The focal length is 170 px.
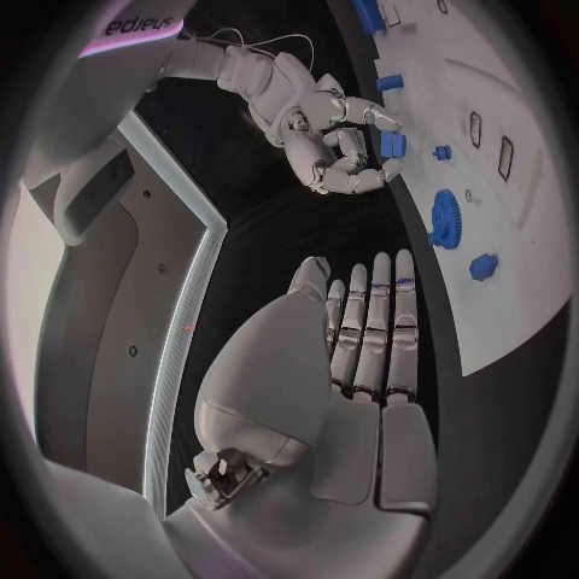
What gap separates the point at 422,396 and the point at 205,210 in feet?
7.131

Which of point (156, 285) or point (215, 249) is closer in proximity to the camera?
point (156, 285)

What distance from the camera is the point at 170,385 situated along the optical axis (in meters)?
1.095

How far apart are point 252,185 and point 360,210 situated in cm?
113.9

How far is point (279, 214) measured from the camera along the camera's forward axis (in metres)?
1.262

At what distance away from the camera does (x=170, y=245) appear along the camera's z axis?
4.311ft

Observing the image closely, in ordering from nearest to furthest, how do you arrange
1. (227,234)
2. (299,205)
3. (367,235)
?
(367,235), (299,205), (227,234)

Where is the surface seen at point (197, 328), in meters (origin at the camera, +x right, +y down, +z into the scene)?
(-0.869, 0.272, 1.338)

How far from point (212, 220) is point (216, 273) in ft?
1.987

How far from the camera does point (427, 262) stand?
240 mm

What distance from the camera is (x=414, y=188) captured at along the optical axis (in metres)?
0.238

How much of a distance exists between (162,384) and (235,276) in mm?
997

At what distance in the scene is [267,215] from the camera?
1382mm

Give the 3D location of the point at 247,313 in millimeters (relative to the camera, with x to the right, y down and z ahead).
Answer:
(-276, 106, 990)

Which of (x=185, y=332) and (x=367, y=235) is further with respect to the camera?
(x=185, y=332)

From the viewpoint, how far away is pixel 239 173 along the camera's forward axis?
4.552 ft

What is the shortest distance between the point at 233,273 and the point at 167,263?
0.690 metres

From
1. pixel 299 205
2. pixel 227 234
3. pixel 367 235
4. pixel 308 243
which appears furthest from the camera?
pixel 227 234

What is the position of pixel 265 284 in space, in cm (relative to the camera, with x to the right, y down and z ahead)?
(-16.3, -3.7, 100.0)

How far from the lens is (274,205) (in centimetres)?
139.1

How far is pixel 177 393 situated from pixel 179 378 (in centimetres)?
11.4

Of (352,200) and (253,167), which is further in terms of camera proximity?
(253,167)

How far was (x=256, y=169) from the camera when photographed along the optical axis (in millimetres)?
1333
